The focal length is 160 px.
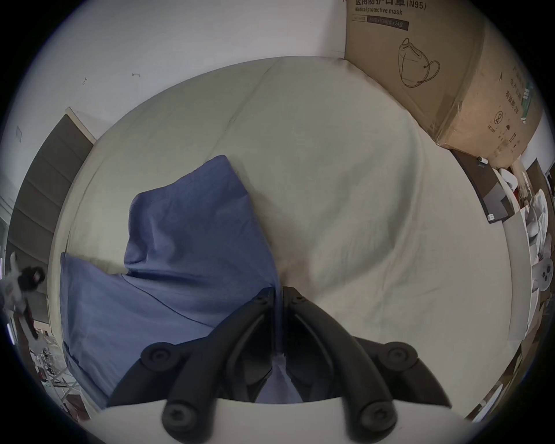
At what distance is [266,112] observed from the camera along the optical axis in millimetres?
230

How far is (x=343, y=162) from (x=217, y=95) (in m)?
0.34

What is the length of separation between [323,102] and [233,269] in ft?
0.97

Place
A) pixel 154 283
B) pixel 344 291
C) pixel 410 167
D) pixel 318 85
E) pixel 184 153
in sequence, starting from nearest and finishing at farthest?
1. pixel 344 291
2. pixel 154 283
3. pixel 410 167
4. pixel 184 153
5. pixel 318 85

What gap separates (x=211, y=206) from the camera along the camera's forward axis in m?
0.17

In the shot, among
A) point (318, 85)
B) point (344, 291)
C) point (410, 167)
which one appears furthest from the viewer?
point (318, 85)

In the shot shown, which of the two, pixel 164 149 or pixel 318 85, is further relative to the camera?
pixel 318 85

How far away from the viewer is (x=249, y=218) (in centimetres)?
15.7

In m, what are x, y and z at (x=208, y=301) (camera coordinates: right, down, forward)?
(-0.065, 0.075, 0.135)

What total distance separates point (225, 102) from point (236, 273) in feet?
1.07

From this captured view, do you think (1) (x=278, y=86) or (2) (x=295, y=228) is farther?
(1) (x=278, y=86)

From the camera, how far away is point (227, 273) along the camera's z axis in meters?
0.14

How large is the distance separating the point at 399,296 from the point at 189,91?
2.189 feet

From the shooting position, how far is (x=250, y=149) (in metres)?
0.19

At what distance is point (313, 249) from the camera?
0.452 feet

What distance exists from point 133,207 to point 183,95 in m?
0.42

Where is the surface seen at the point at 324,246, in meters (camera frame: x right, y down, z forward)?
(0.041, 0.021, 0.138)

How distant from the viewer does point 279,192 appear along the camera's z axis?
164 mm

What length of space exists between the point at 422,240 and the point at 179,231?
0.857 feet

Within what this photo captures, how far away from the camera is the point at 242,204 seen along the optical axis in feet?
0.54

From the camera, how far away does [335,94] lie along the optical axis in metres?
0.25

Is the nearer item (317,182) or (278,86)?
(317,182)

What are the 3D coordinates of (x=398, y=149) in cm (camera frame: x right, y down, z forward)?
(17.3, -10.3, 17.7)
